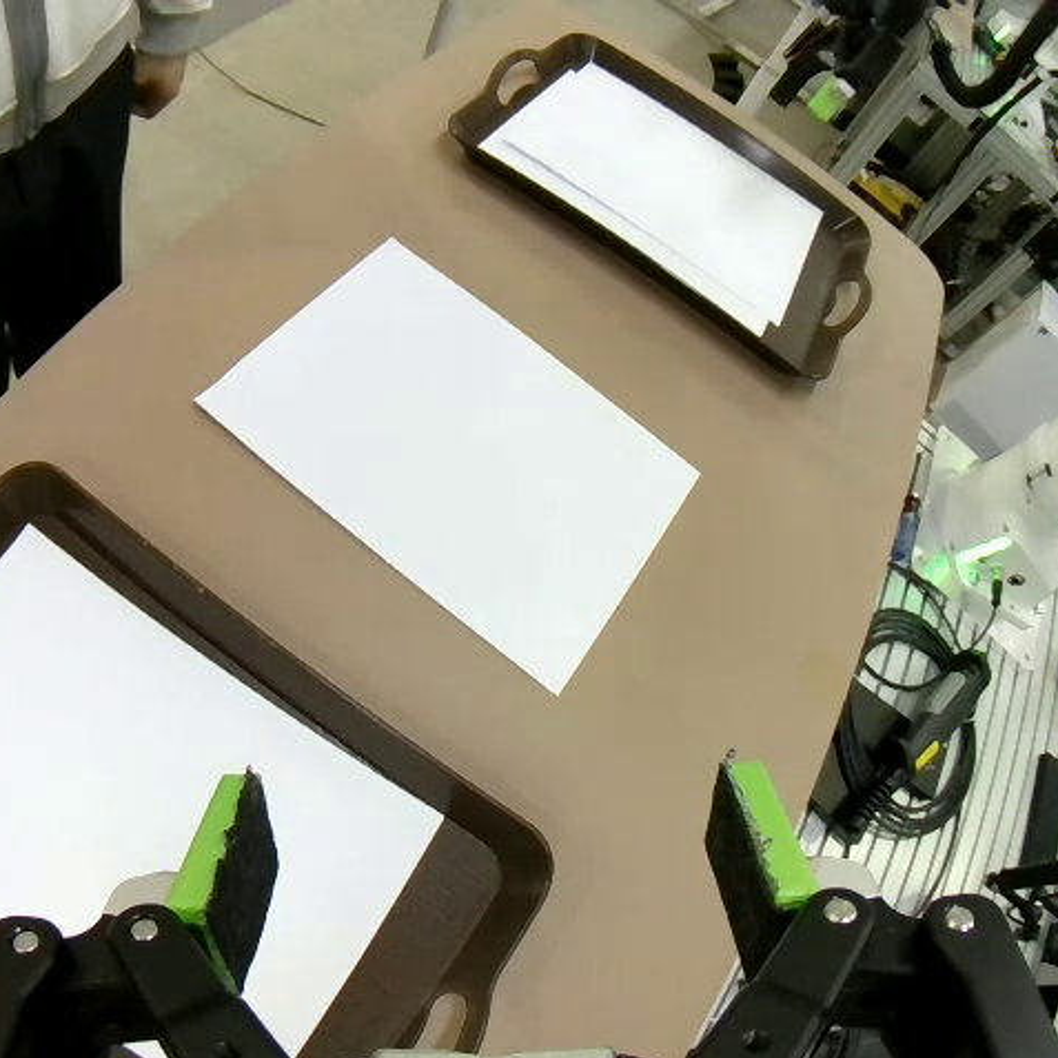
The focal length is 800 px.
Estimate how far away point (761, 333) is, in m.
0.65
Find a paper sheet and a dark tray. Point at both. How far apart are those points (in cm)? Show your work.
Paper sheet: at (489, 475), depth ≈ 52.9 cm
Dark tray: at (469, 899), depth ≈ 41.9 cm
Offset in the image plane ≈ 24.5 cm
Depth offset = 52.9 − 41.9 = 11.0 cm
Distance = √(offset in the image plane² + depth offset²) = √(24.5² + 11.0²) = 26.9 cm
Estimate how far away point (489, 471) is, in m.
0.53
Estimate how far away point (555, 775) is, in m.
0.47
